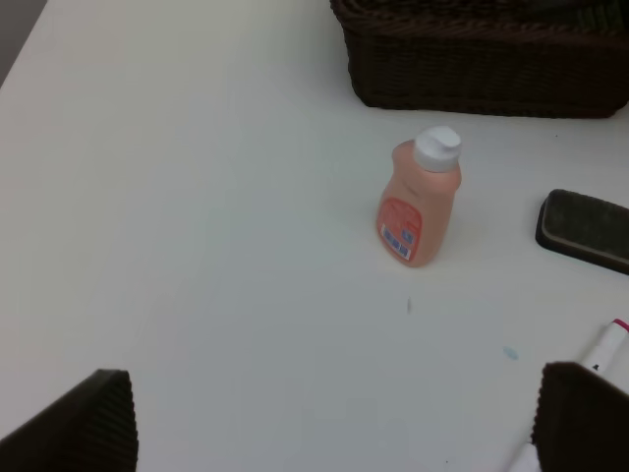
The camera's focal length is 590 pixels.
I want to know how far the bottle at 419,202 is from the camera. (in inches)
About 14.9 inches.

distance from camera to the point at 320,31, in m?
It's about 0.579 meters away.

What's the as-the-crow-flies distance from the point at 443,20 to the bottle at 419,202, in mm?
Approximately 153 millimeters.

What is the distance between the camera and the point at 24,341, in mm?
Around 378 millimeters.

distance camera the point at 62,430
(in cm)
Estimated at 9.4 centimeters.

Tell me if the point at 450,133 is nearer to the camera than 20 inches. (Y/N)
Y

